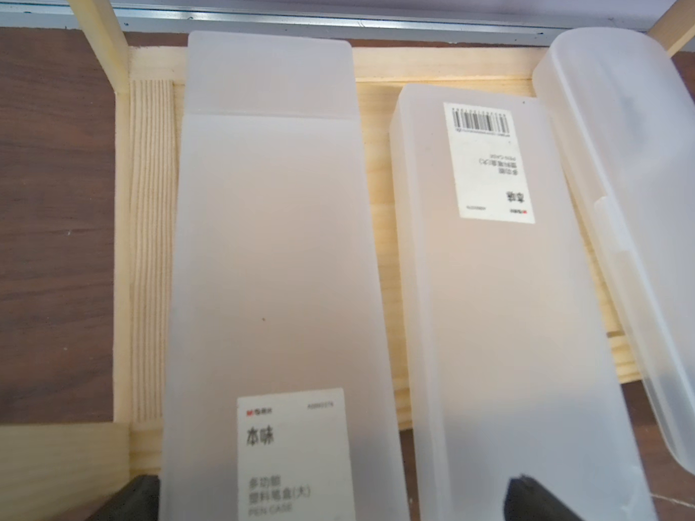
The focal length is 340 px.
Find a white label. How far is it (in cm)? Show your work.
Pixel: (485, 154)
Endpoints: (480, 106), (497, 220)
Span in the image = √((497 − 480)² + (220 − 106)²) = 115 px
Actual span ≈ 5.3 cm
Depth = focal length × actual span / span in the image = 340 × 5.3 / 115 = 15.7 cm
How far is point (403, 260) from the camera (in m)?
0.139
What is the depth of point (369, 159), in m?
0.171
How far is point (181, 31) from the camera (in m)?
0.215
